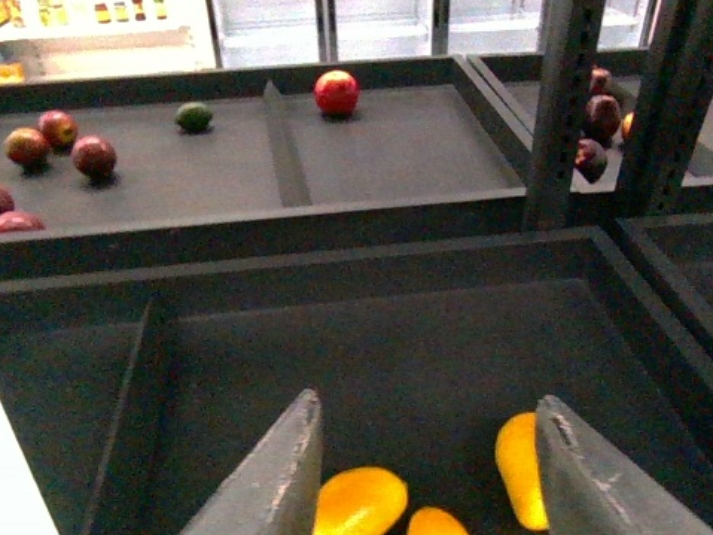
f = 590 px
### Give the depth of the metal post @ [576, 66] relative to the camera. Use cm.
70.3 centimetres

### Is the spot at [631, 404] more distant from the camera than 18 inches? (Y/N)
Y

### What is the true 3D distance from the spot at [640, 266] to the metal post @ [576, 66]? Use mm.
270 millimetres

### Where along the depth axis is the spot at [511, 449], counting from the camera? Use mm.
561 millimetres

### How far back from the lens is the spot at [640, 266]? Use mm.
766 millimetres

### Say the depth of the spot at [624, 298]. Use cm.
72.2 centimetres

